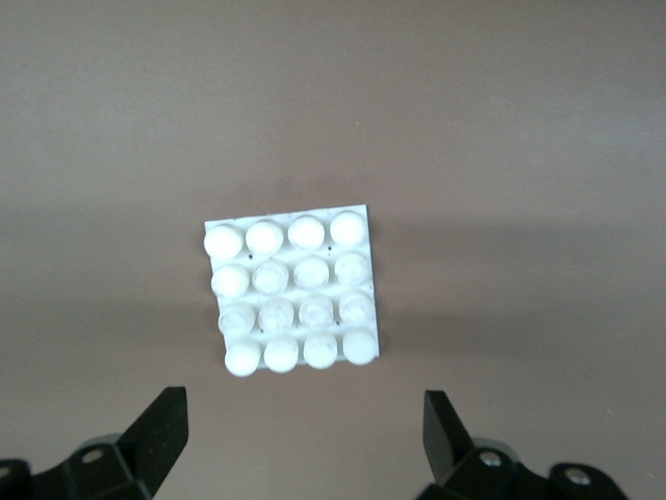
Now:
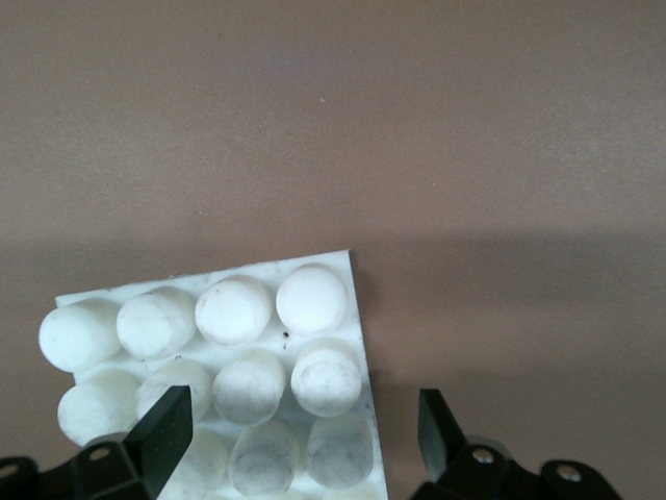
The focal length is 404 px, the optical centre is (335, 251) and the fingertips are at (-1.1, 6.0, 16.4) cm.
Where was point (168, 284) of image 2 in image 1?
[268, 218]
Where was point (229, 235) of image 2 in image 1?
[302, 193]
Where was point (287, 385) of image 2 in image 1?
[331, 272]
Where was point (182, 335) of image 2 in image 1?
[279, 244]
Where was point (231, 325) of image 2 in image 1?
[308, 238]
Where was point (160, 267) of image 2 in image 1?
[263, 208]
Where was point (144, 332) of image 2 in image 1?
[262, 241]
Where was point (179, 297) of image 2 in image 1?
[277, 224]
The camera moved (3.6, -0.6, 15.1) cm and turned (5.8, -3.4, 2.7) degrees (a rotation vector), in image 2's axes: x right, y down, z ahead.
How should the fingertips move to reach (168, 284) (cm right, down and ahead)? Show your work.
In image 1: (268, 218)
Lens distortion: small
Corrected for the turn = (268, 218) rotated by (-5.8, 3.4, -2.7) degrees = (292, 262)
Parallax in x = 292 - 168 = 124 px
Pixels from centre = 292 - 335 = -43 px
Depth = (focal length * move right - pixels from centre * move ahead) / parallax = (404 * 3.6 - (-43) * 15.1) / 124 = (1454.4 - (-649.3)) / 124 = 2103.7 / 124 = 17.0 cm
Right of the camera = (x - centre x) * depth / focal length = (168 - 335) * 17.0 / 404 = -7.0 cm
Down from the camera = (y - centre y) * depth / focal length = (284 - 251) * 17.0 / 404 = 1.4 cm
Offset = (right, down, depth) - fingertips = (-7.0, 1.4, 17.0) - (-1.1, 6.0, 16.4) = (-5.9, -4.6, 0.6) cm
Would the fingertips close on that exact spot? no
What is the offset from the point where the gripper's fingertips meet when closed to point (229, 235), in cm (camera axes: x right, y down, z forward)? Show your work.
In image 1: (302, 193)
Lens distortion: small
Corrected for the turn = (302, 193) rotated by (-5.8, 3.4, -2.7) degrees = (325, 235)
Parallax in x = 325 - 229 = 96 px
Pixels from centre = 325 - 335 = -10 px
Depth = (focal length * move right - pixels from centre * move ahead) / parallax = (404 * 3.6 - (-10) * 15.1) / 96 = (1454.4 - (-151)) / 96 = 1605.4 / 96 = 16.7 cm
Right of the camera = (x - centre x) * depth / focal length = (229 - 335) * 16.7 / 404 = -4.4 cm
Down from the camera = (y - centre y) * depth / focal length = (235 - 251) * 16.7 / 404 = -0.7 cm
Offset = (right, down, depth) - fingertips = (-4.4, -0.7, 16.7) - (-1.1, 6.0, 16.4) = (-3.3, -6.7, 0.3) cm
Would the fingertips close on that exact spot? no
